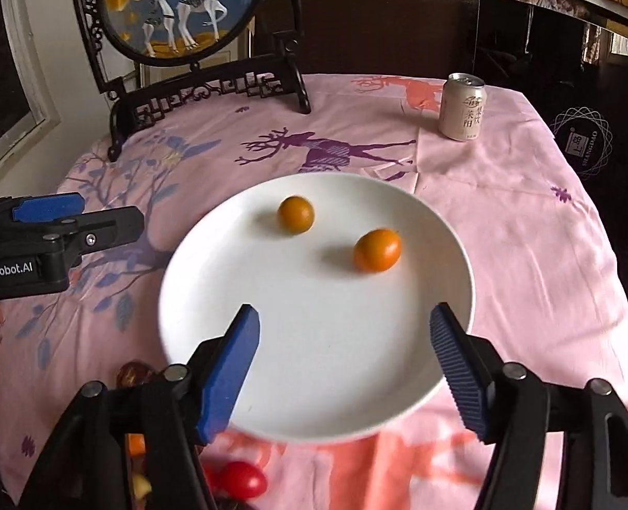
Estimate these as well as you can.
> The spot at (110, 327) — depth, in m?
0.269 m
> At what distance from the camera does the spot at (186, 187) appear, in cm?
38.7 cm
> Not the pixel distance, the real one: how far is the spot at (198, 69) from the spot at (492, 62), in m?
0.920 m
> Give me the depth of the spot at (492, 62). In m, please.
0.798 m
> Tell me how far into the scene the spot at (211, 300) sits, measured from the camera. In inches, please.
10.6 in
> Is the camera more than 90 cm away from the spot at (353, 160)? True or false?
False
